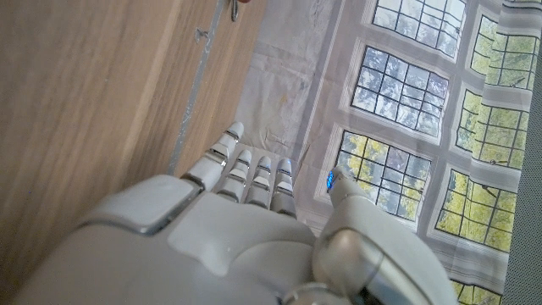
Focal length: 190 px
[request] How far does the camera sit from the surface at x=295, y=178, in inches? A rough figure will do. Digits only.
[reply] 20
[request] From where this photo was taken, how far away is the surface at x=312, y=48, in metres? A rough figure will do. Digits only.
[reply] 0.53
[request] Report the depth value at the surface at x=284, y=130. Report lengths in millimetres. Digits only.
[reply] 506
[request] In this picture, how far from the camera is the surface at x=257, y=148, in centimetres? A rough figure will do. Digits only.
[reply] 50
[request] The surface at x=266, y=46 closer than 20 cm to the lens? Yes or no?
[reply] No
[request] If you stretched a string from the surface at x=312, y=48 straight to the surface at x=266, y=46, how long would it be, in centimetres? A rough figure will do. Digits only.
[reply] 13
